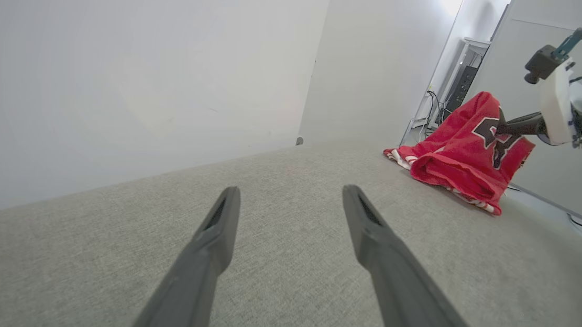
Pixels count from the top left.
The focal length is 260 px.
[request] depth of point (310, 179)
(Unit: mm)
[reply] I'd estimate 298 millimeters.
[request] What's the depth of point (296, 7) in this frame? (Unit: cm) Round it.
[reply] It's about 47 centimeters away.
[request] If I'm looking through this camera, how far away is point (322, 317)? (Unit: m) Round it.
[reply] About 0.16 meters from the camera.
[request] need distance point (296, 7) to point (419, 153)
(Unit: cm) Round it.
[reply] Around 35 centimeters.
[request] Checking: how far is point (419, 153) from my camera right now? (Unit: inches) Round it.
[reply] Depth: 16 inches.
